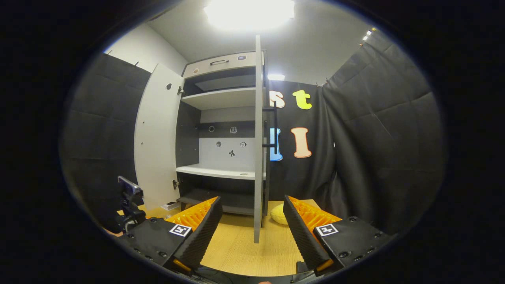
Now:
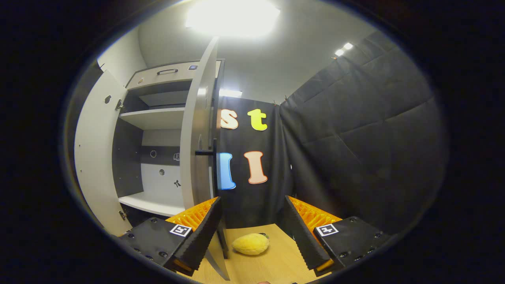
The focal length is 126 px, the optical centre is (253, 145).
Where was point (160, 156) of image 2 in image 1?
[218, 130]
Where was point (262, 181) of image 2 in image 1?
[306, 155]
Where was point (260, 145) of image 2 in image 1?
[306, 122]
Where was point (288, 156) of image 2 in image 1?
[331, 133]
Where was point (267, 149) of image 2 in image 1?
[312, 126]
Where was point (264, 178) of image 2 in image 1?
[308, 153]
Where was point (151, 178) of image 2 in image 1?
[208, 149]
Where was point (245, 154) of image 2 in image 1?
[292, 130]
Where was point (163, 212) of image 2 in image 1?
[219, 174]
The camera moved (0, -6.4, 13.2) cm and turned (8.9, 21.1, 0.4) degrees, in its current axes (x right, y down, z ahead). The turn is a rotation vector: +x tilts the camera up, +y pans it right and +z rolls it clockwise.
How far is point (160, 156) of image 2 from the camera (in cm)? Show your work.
Same point in image 1: (218, 130)
Lens distortion: too large to triangulate
Depth ≈ 61.2 cm
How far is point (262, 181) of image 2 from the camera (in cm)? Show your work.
Same point in image 1: (306, 155)
Lens distortion: too large to triangulate
Depth ≈ 106.7 cm
